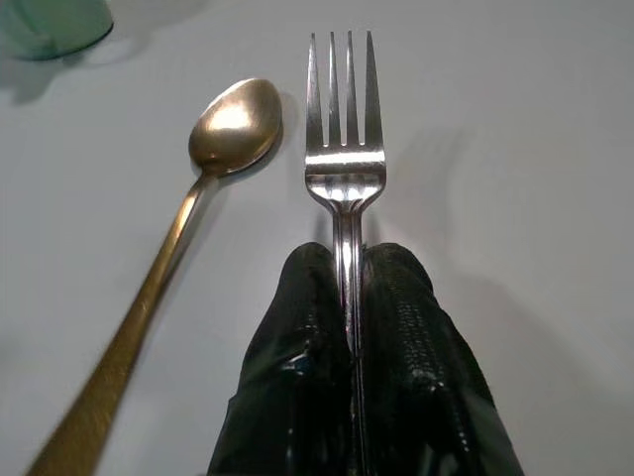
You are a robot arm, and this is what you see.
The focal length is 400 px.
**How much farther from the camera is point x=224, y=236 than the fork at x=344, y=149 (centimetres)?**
It's 2.3 centimeters deeper.

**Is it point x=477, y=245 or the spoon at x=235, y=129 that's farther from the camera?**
Probably the spoon at x=235, y=129.

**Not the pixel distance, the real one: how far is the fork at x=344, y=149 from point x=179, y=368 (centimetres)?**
It's about 8.1 centimeters.

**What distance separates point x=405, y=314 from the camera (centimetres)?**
The depth is 6.9 centimeters.

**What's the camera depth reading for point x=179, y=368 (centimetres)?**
Point x=179, y=368 sits about 11.5 centimeters away.

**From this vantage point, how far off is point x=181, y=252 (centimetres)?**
I'd say 14.3 centimeters.

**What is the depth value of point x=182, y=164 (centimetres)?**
I'd estimate 17.4 centimeters.

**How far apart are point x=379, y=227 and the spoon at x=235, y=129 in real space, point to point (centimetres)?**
7.8 centimeters or so.

